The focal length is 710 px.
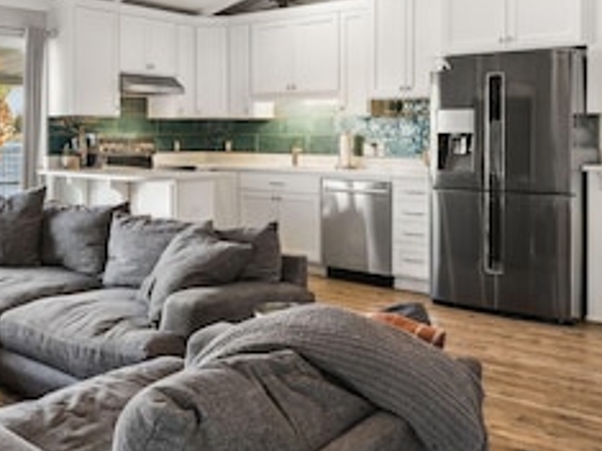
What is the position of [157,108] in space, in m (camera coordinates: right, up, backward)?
(-1.48, 1.20, -7.05)

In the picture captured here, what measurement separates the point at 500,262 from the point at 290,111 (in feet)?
8.91

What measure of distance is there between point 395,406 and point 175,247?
206 centimetres

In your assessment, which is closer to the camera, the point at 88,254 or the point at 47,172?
the point at 88,254

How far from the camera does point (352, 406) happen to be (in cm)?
156

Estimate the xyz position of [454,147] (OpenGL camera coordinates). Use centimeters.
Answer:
(107, 61, -566)

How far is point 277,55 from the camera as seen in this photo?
7.03m

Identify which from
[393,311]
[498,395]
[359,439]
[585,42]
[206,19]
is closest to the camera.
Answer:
[359,439]

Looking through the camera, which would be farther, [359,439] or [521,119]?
[521,119]

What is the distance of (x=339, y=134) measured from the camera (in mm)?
7217

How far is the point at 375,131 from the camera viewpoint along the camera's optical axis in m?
7.04

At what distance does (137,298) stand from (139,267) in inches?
10.6

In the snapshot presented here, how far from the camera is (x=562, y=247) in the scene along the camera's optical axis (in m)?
5.34

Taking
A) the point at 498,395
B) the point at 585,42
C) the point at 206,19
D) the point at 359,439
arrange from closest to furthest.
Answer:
the point at 359,439, the point at 498,395, the point at 585,42, the point at 206,19

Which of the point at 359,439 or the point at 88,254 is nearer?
the point at 359,439

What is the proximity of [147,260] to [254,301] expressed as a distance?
0.77 m

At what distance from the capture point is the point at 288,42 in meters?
6.98

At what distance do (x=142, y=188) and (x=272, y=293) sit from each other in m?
2.95

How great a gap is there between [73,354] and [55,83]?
3599mm

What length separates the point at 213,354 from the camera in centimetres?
157

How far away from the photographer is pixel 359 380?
5.10ft

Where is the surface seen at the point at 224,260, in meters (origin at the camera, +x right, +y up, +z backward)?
(-0.37, -0.15, -3.28)

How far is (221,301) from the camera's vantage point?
3101 millimetres
